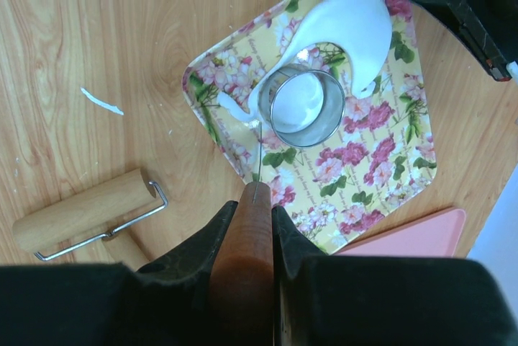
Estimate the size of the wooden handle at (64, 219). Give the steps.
True size ≈ 10.6 cm
Edges: (16, 240), (147, 184)
Size in the image = sqrt((147 - 16)^2 + (240 - 184)^2) = 142 px
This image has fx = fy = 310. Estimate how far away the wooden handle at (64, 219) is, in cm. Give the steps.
Depth = focal length * true size / size in the image = 310 * 10.6 / 142 = 23.1 cm
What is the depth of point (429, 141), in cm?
37.6
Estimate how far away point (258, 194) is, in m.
0.139
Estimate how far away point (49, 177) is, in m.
0.248
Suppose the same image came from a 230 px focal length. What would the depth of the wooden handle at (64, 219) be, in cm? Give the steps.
Depth = focal length * true size / size in the image = 230 * 10.6 / 142 = 17.2 cm
